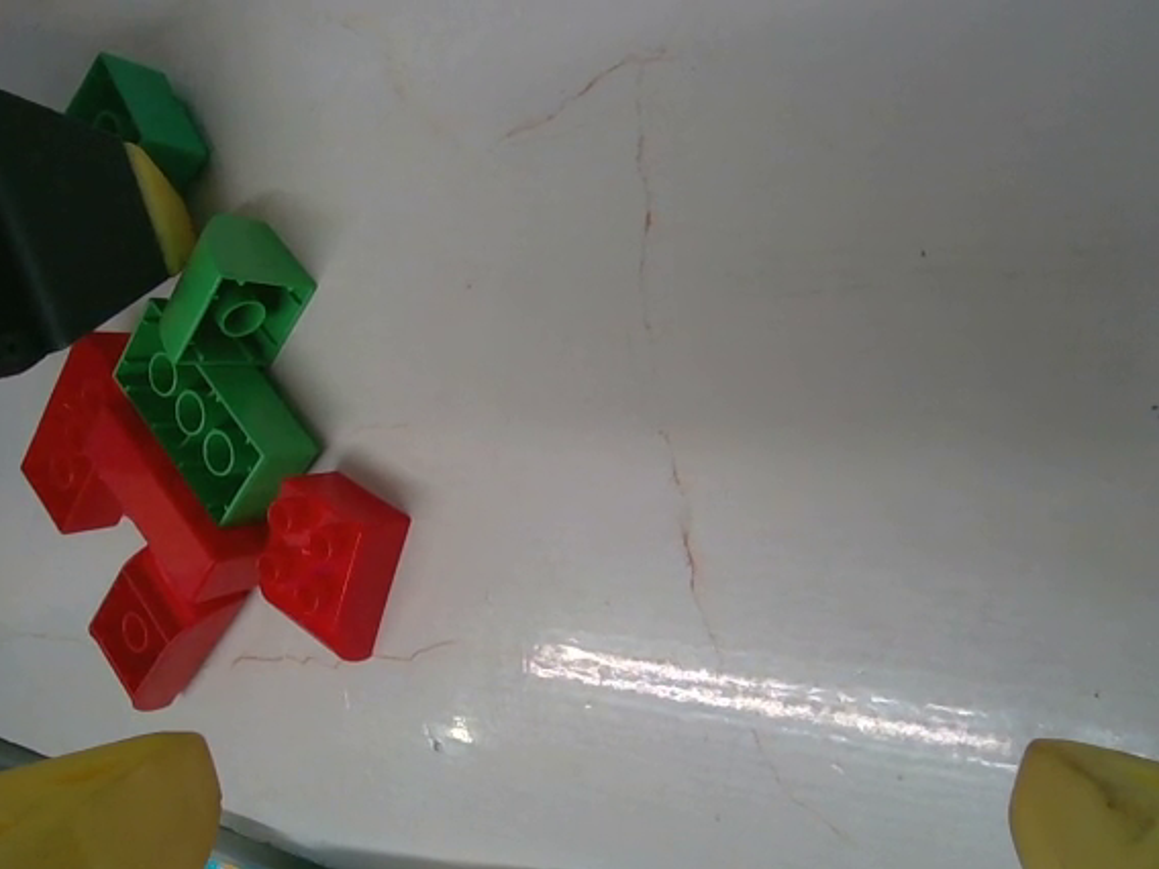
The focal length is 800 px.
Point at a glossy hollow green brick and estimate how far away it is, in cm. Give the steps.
Position in the image: (243, 294)
Edge pixels: (207, 362), (273, 231)
Size in pixels = √((273 - 207)² + (362 - 231)²) = 147 px
Actual size ≈ 4.2 cm
Distance from the camera = focal length · actual size / size in pixels = 800 · 4.2 / 147 = 22.9 cm
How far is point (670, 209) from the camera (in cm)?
17.5
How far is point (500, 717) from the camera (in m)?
0.215
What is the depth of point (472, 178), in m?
0.199
